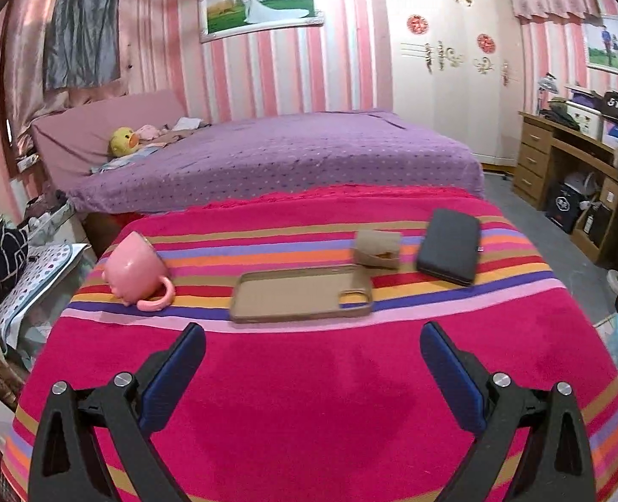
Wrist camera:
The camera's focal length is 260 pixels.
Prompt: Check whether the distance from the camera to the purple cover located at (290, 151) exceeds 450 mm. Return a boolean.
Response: true

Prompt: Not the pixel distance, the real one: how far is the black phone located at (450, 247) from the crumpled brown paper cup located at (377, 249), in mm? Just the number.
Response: 103

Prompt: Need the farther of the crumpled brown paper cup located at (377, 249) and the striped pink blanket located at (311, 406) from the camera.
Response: crumpled brown paper cup

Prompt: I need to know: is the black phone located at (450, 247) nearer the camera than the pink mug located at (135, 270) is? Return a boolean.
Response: false

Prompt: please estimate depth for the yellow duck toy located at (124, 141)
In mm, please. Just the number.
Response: 1381

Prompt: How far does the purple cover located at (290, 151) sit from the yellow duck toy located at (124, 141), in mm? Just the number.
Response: 1336

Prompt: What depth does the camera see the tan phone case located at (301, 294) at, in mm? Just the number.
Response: 278

